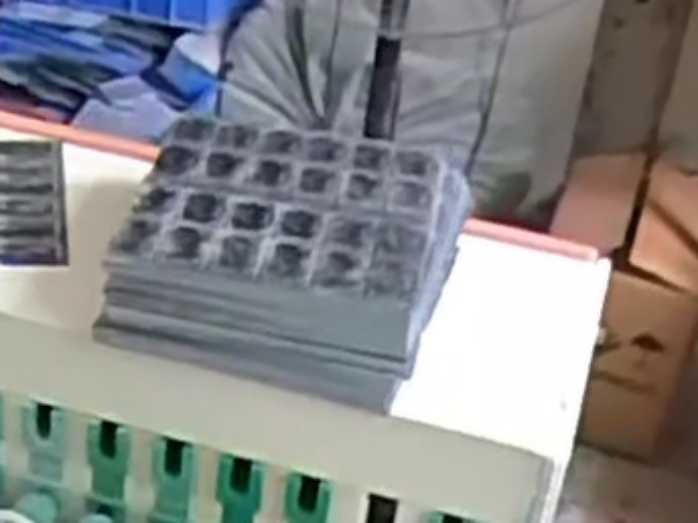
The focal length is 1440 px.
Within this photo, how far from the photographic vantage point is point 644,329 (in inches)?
84.87

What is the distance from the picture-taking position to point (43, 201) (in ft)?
2.683

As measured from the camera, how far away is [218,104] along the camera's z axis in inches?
107.01

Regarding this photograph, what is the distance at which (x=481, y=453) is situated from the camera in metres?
0.671

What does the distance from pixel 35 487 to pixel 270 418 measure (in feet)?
0.500

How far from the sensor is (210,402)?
27.58 inches

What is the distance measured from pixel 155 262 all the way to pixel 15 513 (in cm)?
16.4

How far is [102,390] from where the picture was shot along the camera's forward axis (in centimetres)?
71.4

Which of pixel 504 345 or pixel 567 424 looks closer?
pixel 567 424

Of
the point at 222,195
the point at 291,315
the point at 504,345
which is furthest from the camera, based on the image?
the point at 504,345

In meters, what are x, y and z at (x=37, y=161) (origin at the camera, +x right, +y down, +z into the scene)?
(-0.187, -0.060, 0.856)

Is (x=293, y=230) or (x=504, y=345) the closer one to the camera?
(x=293, y=230)

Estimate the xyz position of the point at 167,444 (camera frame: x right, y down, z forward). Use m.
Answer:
(-0.092, 0.093, 0.725)

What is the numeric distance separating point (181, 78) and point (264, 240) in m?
2.014

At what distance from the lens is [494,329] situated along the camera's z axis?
0.876 m

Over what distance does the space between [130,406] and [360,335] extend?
0.133 metres

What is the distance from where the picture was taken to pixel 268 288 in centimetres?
66.3

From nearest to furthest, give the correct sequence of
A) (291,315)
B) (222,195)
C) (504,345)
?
1. (291,315)
2. (222,195)
3. (504,345)

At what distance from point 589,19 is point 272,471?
1.770 metres

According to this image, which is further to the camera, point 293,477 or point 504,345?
point 504,345

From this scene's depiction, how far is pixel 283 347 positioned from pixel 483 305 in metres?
0.227

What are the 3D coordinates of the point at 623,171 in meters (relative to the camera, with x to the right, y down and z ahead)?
(0.440, -0.145, 2.330)

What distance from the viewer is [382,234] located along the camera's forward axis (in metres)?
0.709
